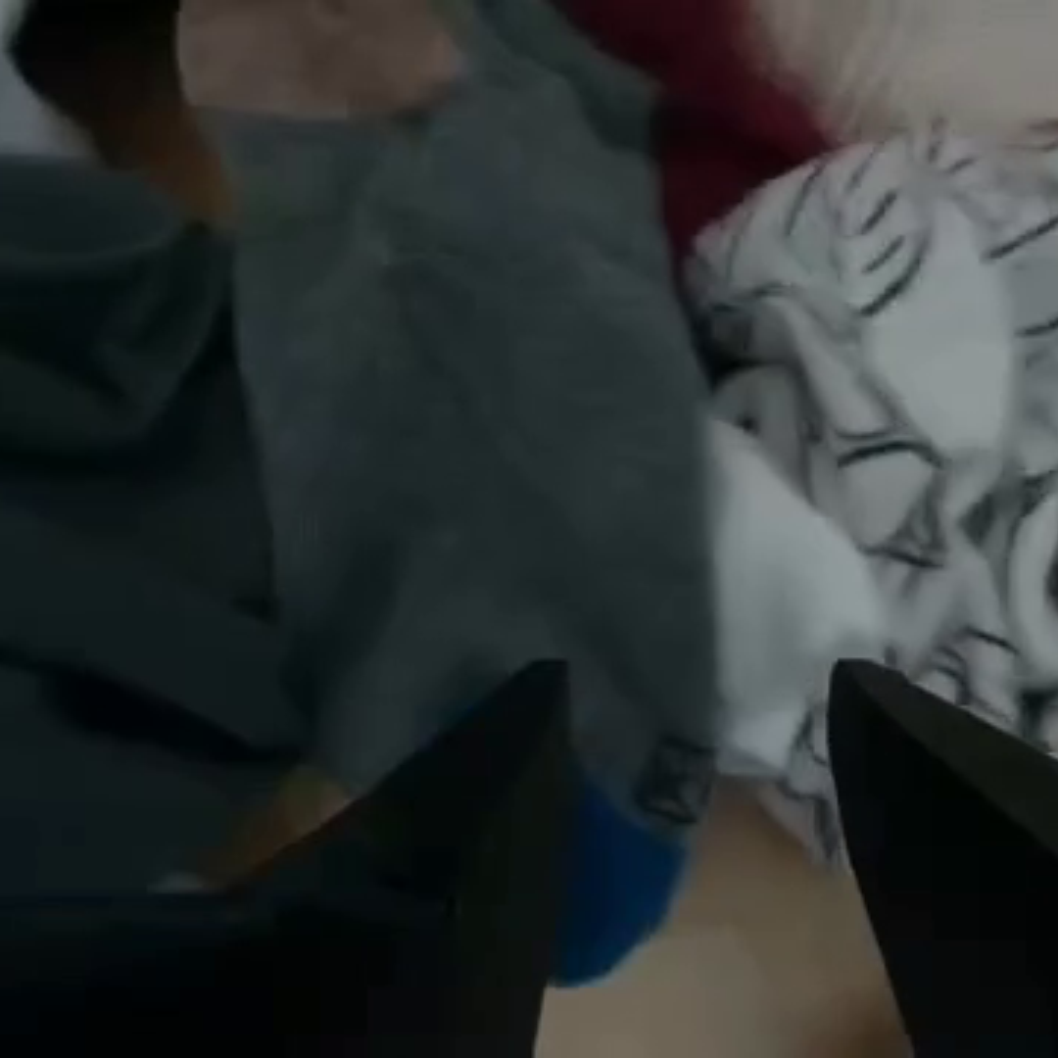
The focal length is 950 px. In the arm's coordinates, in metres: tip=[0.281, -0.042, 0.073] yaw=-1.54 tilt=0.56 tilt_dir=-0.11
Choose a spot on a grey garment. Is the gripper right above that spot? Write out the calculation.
Grey garment: at (456, 442)
Spot straight below the gripper: (667, 702)
Error right in the image: about -0.033 m
Error up in the image: about 0.041 m
Image right, in the arm's axes = (cos(yaw), sin(yaw)) = (cos(-1.54), sin(-1.54)) = (0.031, -1.000)
Image up, in the arm's axes = (-sin(yaw), cos(yaw)) = (1.000, 0.031)
Move = error right * image right + error up * image up = -0.033 * (0.031, -1.000) + 0.041 * (1.000, 0.031) = (0.040, 0.034) m
Goal = tip + move = (0.281, -0.042) + (0.040, 0.034) = (0.321, -0.008) m
Length of the move = sqrt(0.040^2 + 0.034^2) = 0.052 m
Lined up (within 0.02 m)? 0.052 >= 0.02, so no
